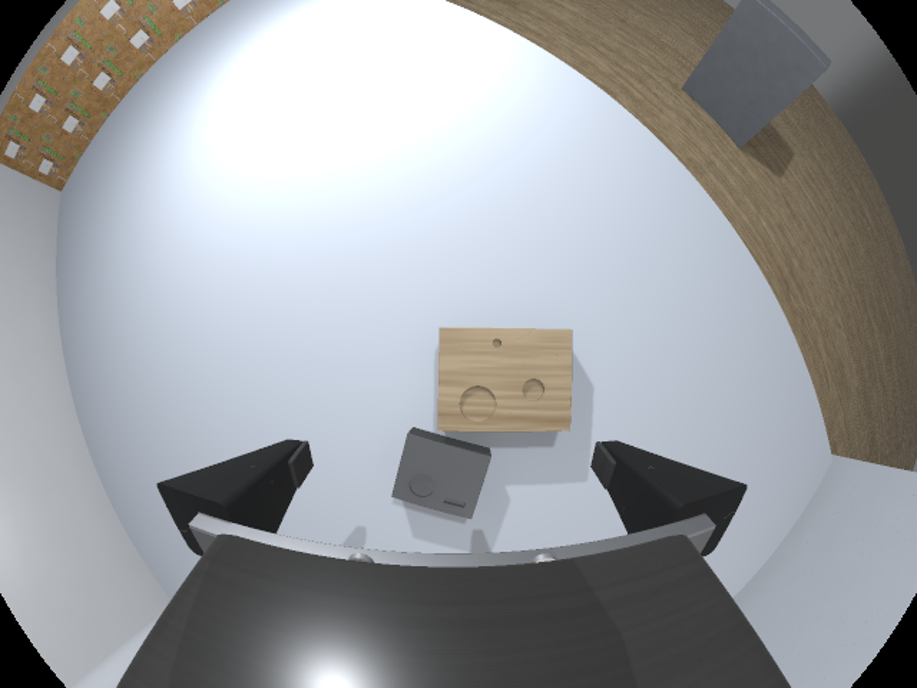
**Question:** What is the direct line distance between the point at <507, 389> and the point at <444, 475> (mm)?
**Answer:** 91mm

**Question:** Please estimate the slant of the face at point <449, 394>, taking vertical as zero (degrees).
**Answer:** 90°

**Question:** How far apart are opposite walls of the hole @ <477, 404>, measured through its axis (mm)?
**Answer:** 30mm

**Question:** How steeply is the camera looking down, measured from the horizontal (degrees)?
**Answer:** 86°

